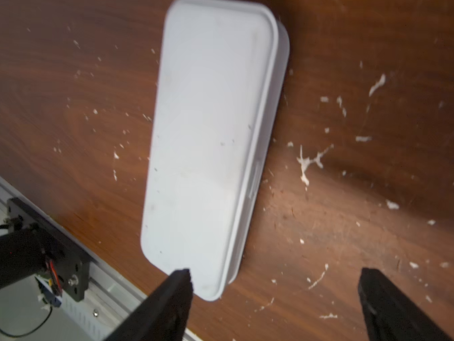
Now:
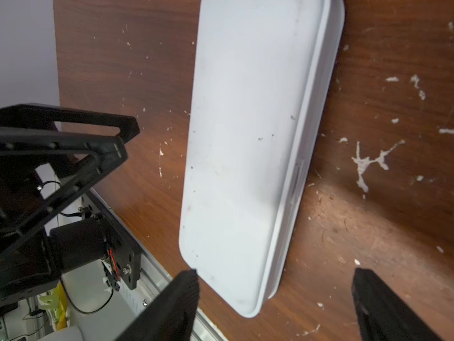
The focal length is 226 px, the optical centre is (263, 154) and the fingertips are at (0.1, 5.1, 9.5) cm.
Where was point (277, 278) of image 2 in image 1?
[237, 264]
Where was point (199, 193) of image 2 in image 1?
[163, 193]
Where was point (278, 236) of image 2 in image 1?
[238, 227]
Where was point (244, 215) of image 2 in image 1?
[207, 211]
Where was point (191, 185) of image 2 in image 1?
[155, 186]
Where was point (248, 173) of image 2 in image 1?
[212, 173]
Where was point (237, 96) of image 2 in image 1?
[202, 107]
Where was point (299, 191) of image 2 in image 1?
[256, 187]
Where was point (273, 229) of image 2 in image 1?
[234, 221]
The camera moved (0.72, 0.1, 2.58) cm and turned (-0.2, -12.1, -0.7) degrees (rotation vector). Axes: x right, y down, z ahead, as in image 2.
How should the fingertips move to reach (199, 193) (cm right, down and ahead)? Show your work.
In image 1: (163, 193)
Lens distortion: small
Corrected for the turn = (163, 193) rotated by (0.2, 12.1, 0.7) degrees = (216, 189)
Parallax in x = 216 - 199 = 17 px
Pixels from centre = 216 - 263 = -47 px
Depth = (focal length × move right - pixels from centre × move ahead) / parallax = (226 × 0.72 - (-47) × 2.58) / 17 = (162.72 - (-121.26)) / 17 = 283.98 / 17 = 16.7 cm
Right of the camera ≈ -4.8 cm
Down from the camera ≈ 2.6 cm
From the fingertips = (right, down, depth) - fingertips = (-4.8, 2.6, 16.7) - (0.1, 5.1, 9.5) = (-4.9, -2.5, 7.2) cm
Between the fingers? no
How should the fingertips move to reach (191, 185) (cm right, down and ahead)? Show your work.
In image 1: (155, 186)
Lens distortion: small
Corrected for the turn = (155, 186) rotated by (0.2, 12.1, 0.7) degrees = (209, 182)
Parallax in x = 209 - 191 = 18 px
Pixels from centre = 209 - 263 = -54 px
Depth = (focal length × move right - pixels from centre × move ahead) / parallax = (226 × 0.72 - (-54) × 2.58) / 18 = (162.72 - (-139.32)) / 18 = 302.04 / 18 = 16.8 cm
Right of the camera ≈ -5.4 cm
Down from the camera ≈ 2.1 cm
From the fingertips = (right, down, depth) - fingertips = (-5.4, 2.1, 16.8) - (0.1, 5.1, 9.5) = (-5.5, -3.0, 7.3) cm
Between the fingers? no
